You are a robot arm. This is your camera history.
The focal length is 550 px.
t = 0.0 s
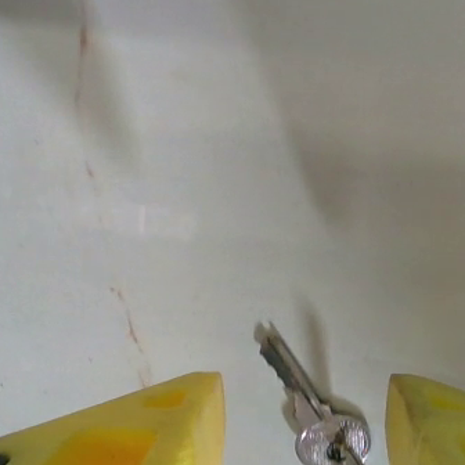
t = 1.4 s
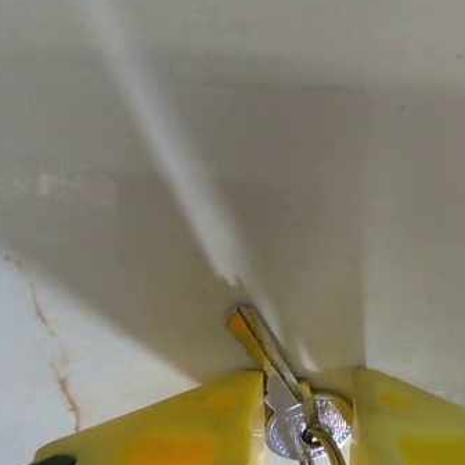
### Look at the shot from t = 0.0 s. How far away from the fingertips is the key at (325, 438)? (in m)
Close to 0.026 meters.

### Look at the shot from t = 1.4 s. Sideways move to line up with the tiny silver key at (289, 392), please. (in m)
0.003 meters to the left or so.

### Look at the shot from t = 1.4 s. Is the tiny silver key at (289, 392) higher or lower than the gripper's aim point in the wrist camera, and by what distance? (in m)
Offset is 0.004 meters up.

